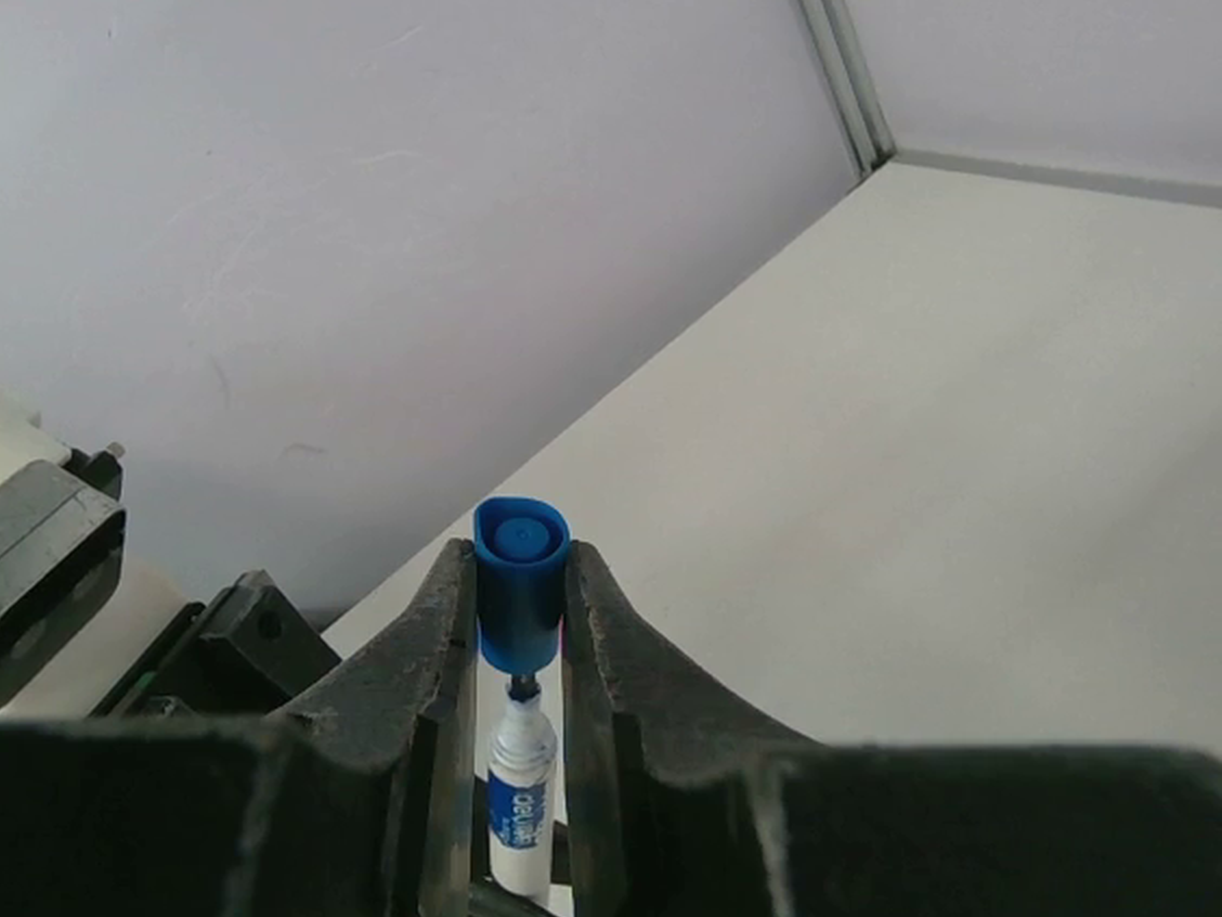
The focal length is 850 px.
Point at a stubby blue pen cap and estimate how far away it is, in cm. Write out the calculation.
Location: (521, 532)
Edges: (522, 499), (522, 675)
Size in pixels = 675 - 499 = 176 px
Real size ≈ 3.1 cm
Depth = focal length · real size / size in pixels = 850 · 3.1 / 176 = 15.0 cm
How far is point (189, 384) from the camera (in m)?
0.699
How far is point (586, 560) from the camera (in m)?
0.132
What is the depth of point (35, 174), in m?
0.599
